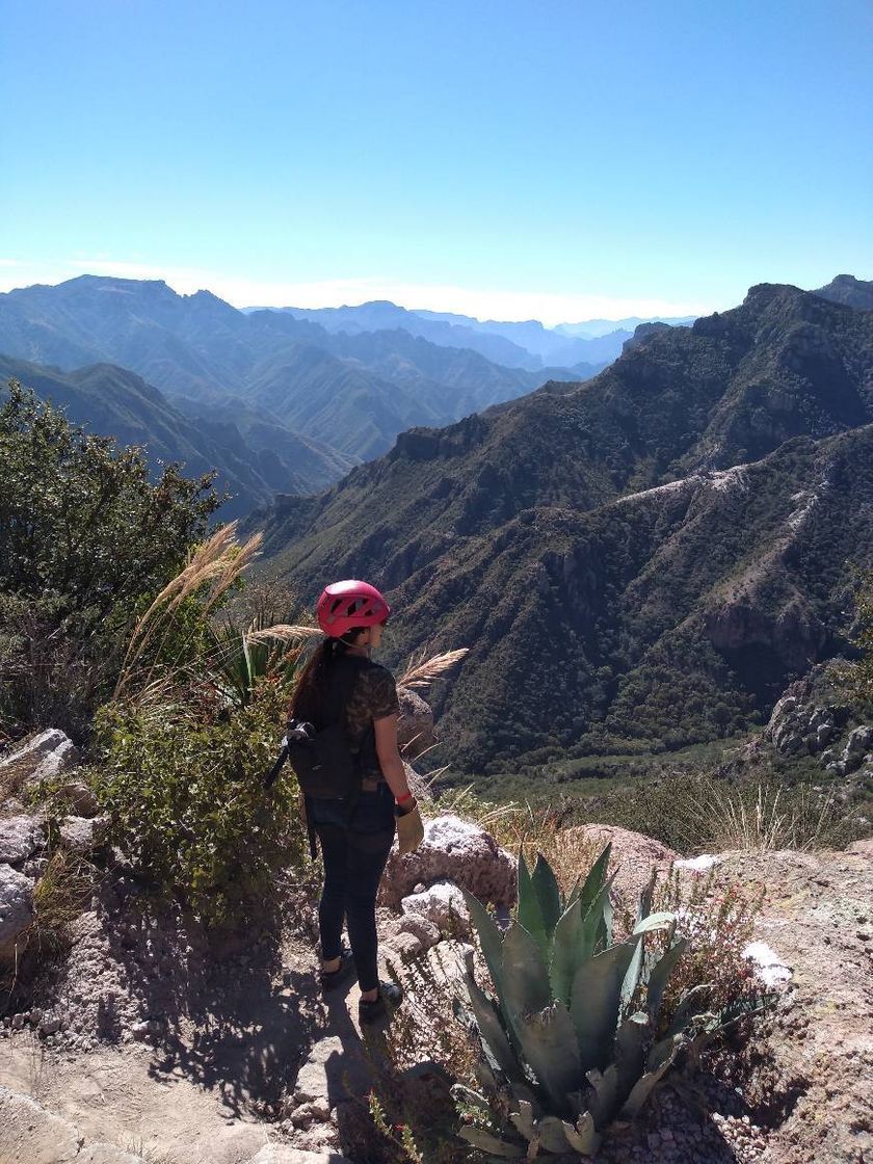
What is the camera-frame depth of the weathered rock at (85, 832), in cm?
304.1
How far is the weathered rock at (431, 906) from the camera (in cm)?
322.9
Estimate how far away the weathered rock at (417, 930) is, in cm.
309.8
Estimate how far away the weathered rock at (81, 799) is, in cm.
327.3
